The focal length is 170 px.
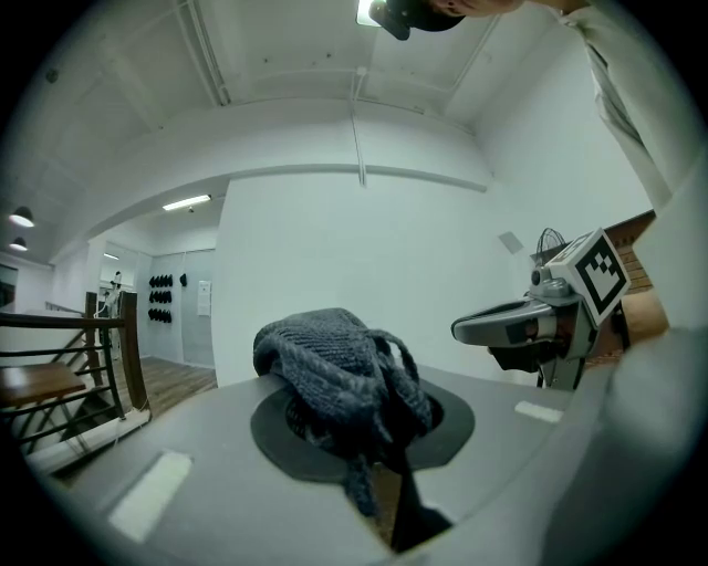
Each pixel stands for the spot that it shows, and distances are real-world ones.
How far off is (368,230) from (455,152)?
1308 millimetres

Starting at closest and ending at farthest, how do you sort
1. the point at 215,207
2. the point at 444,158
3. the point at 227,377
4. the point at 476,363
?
the point at 227,377
the point at 476,363
the point at 444,158
the point at 215,207

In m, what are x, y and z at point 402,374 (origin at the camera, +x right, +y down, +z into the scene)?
(0.023, 0.047, 0.074)

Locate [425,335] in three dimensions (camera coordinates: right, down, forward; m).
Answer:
(0.439, 0.356, 0.978)

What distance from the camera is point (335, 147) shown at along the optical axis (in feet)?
3.54

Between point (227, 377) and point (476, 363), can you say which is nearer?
point (227, 377)

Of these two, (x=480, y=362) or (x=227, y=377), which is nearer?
(x=227, y=377)

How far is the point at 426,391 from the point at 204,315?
3.78 metres

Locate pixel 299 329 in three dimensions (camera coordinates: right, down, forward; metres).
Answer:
(-0.030, 0.027, 0.084)

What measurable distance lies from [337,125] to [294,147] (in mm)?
456

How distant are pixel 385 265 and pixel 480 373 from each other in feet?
3.52

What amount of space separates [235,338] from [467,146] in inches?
105.12

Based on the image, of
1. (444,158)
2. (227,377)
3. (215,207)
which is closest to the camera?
(227,377)

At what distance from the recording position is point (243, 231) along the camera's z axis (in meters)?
0.95

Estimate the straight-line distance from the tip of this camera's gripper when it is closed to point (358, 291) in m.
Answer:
0.87

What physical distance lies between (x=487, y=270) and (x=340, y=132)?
1.65 metres

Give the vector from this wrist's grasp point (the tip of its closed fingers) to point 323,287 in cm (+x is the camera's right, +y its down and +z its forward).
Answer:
(-19.5, -0.3, 84.9)

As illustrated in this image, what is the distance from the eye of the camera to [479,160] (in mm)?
1295

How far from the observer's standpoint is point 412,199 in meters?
1.14

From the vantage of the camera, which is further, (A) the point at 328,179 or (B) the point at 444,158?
(B) the point at 444,158

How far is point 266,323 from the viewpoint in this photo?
88.3 centimetres

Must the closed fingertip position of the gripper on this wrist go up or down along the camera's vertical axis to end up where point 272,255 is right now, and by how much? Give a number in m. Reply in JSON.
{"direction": "up", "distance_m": 0.196}

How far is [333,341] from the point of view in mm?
79

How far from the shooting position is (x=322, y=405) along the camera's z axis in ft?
0.21

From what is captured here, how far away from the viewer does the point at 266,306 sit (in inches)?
35.39

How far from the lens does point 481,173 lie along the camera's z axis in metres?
1.26

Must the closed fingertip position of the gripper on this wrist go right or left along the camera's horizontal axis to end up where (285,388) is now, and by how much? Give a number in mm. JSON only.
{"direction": "left", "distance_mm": 43}
